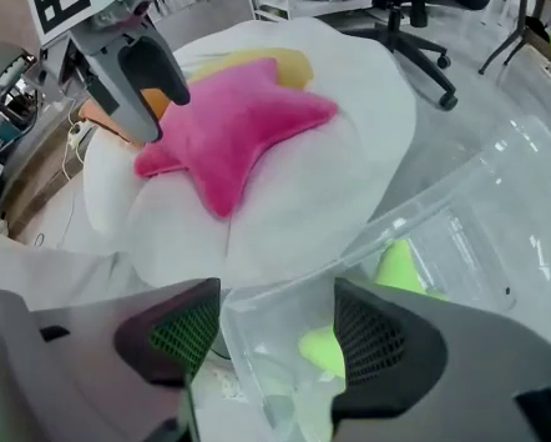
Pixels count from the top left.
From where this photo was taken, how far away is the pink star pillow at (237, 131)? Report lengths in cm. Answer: I'd estimate 24.7cm.
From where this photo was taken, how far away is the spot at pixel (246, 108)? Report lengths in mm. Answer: It's roughly 241mm from the lens.
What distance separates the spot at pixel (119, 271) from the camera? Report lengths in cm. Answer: Close to 36.8cm.
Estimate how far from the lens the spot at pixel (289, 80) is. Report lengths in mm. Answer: The spot at pixel (289, 80) sits about 346mm away.
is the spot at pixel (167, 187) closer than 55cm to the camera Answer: yes
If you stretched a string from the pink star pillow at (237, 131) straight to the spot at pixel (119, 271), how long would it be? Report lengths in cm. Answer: Roughly 41.4cm.
